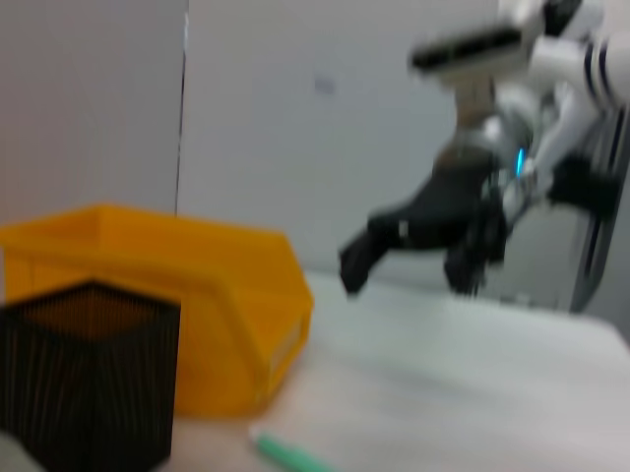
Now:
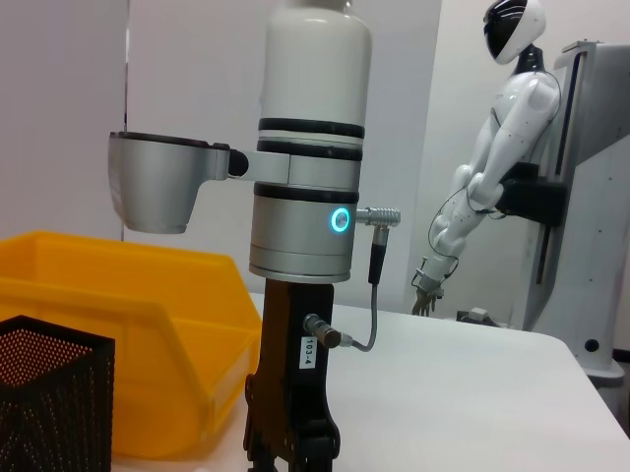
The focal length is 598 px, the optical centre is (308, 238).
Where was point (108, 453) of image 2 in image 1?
[171, 408]
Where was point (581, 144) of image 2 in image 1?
out of view
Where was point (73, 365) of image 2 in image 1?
[144, 324]
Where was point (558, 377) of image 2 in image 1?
[606, 364]
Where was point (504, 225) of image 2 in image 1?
[553, 214]
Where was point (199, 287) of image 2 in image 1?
[253, 260]
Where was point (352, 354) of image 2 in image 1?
[398, 333]
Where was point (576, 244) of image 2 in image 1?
[628, 235]
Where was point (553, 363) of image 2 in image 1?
[601, 351]
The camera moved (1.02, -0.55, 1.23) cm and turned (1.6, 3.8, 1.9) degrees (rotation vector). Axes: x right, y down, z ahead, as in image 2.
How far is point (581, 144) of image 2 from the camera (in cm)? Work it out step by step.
Same point in image 1: out of view, so can't triangulate
Depth by eye ≈ 185.4 cm
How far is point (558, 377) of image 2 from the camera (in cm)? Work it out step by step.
Same point in image 1: (606, 364)
Lens distortion: small
Corrected for the turn = (606, 364) rotated by (-1.6, -3.8, -1.9) degrees = (564, 368)
Shift in y = 368 − 377 = -9 px, too small to triangulate
Depth by eye ≈ 62.2 cm
